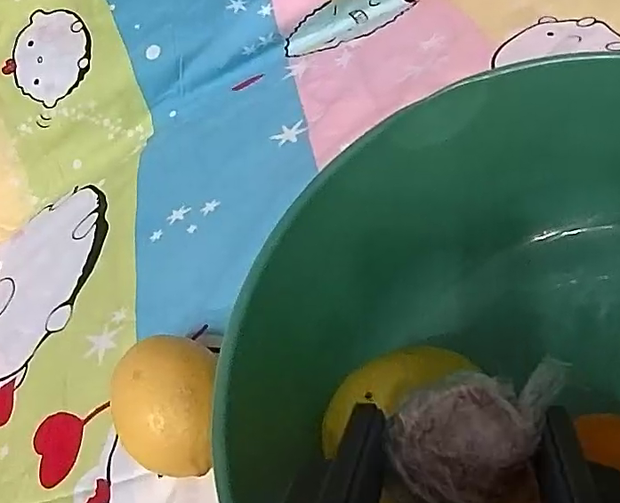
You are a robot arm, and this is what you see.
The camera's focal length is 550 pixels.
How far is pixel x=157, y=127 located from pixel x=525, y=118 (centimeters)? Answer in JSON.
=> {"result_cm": 30.3}
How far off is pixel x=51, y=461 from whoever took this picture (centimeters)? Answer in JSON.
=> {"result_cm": 25.2}
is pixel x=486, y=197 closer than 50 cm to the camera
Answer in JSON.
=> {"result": true}
